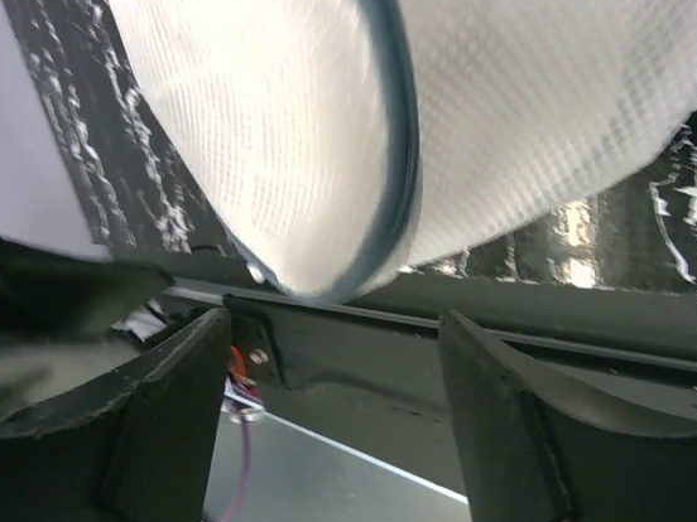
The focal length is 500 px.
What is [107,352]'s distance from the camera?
7.75 inches

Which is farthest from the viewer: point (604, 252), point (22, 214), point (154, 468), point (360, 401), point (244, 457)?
point (22, 214)

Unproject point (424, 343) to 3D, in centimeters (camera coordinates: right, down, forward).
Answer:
(4.8, 5.2, 31.2)

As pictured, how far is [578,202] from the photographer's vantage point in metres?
0.220

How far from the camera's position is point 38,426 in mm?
66

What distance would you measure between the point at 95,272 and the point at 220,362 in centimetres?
10.8

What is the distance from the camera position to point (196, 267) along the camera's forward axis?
1.590 feet

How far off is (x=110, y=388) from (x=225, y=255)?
356 mm

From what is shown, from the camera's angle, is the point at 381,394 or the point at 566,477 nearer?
the point at 566,477

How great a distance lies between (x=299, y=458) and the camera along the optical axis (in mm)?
477

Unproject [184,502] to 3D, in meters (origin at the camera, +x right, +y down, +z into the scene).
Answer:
(-0.036, 0.053, 0.106)

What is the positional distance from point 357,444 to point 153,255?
305 millimetres

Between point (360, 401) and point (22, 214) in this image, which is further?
point (22, 214)

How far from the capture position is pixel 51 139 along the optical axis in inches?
24.37

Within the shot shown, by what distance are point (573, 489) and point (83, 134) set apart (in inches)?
23.87

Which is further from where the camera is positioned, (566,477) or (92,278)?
(92,278)

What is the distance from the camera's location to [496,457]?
0.321 feet

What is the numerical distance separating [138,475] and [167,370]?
2.2 cm

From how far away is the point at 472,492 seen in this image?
11.5 centimetres

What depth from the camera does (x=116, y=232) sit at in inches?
23.05

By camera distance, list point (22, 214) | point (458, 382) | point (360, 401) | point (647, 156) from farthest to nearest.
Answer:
point (22, 214) > point (360, 401) > point (647, 156) > point (458, 382)

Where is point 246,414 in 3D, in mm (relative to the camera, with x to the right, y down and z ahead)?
(-107, 161, 517)

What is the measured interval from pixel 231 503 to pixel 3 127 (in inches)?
22.15
